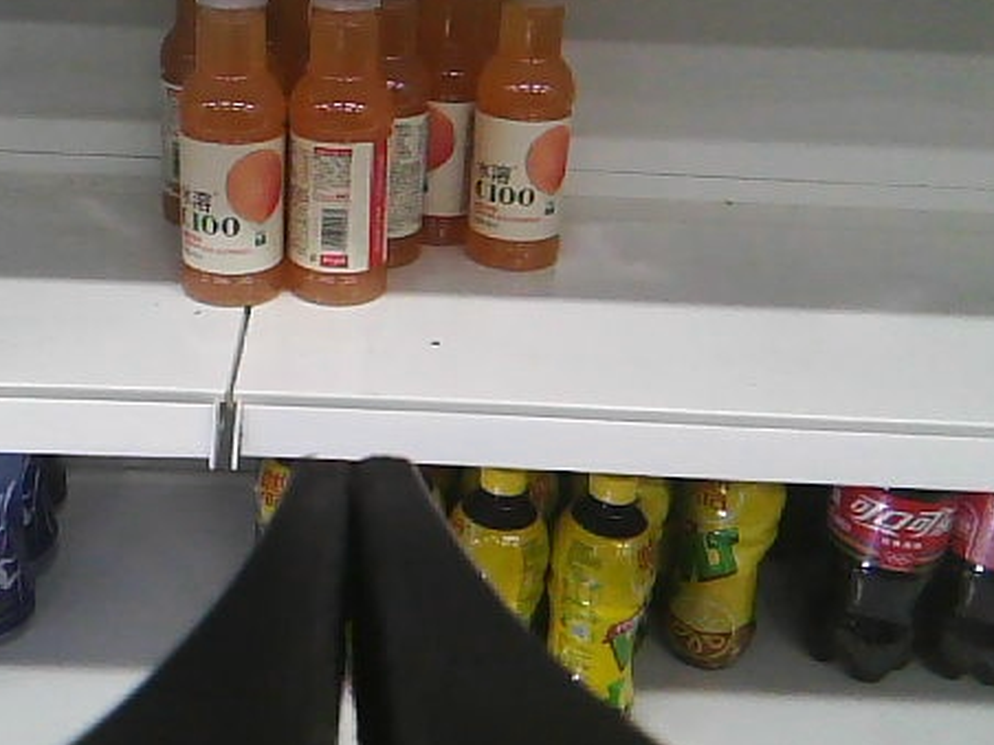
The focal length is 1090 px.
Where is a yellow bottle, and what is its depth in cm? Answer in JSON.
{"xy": [731, 519], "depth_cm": 75.5}
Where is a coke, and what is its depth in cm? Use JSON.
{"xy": [887, 548], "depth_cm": 75.5}
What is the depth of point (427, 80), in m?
0.696
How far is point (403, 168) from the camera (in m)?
0.694
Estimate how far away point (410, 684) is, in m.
0.075
